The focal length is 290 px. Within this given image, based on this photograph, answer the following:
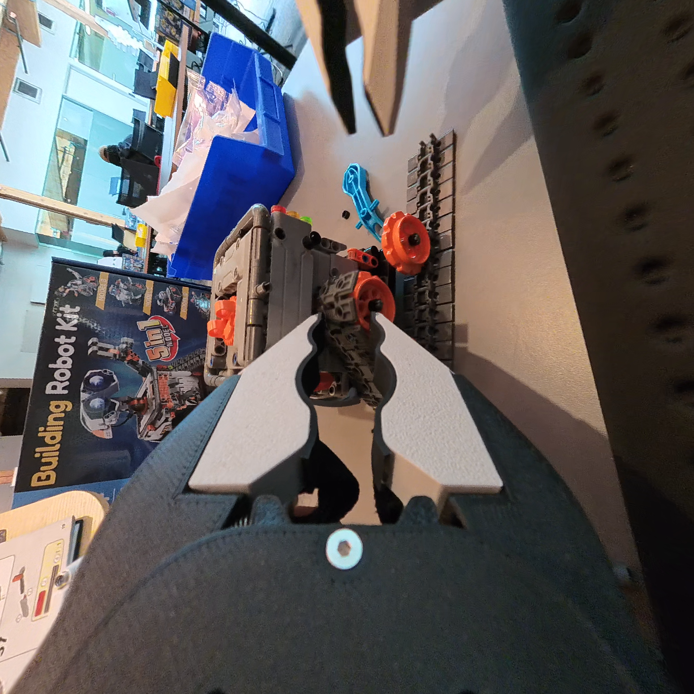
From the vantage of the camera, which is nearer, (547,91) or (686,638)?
(686,638)

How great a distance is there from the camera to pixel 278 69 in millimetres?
2549

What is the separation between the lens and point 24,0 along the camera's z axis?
4487 millimetres

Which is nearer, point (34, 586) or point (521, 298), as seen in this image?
point (521, 298)

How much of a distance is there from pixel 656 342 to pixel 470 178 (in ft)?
0.45

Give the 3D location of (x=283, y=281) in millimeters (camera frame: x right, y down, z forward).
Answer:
(-32, -33, 148)

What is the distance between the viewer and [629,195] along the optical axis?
0.364 ft

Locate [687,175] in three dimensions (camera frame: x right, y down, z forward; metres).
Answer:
(0.116, -0.058, 0.100)

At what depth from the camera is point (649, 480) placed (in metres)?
0.10

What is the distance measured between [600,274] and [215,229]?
45.5 centimetres

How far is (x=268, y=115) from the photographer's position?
0.36m

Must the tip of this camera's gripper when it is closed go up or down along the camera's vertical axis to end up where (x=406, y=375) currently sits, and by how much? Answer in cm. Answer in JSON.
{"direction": "down", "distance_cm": 2.4}

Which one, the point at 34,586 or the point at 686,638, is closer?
the point at 686,638

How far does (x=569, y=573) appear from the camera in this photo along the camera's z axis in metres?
0.05

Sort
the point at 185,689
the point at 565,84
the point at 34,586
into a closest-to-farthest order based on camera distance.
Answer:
the point at 185,689 → the point at 565,84 → the point at 34,586

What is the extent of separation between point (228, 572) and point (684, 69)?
200 mm

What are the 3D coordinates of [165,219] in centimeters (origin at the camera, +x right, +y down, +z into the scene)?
(-25.3, -17.7, 40.6)

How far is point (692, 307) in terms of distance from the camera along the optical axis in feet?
0.31

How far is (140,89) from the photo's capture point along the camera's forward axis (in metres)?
2.70

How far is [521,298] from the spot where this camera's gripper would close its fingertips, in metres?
0.09

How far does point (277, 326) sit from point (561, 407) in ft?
0.46

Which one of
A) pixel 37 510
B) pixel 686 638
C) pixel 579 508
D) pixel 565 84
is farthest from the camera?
pixel 37 510

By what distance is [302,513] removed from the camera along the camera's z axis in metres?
0.12

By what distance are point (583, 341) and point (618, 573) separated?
0.305ft

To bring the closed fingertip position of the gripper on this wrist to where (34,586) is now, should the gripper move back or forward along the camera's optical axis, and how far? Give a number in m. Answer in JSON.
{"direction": "forward", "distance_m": 0.092}

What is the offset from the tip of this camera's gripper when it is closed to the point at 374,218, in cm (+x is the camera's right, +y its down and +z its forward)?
(2.2, -8.9, 8.4)

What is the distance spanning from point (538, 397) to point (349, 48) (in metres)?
0.41
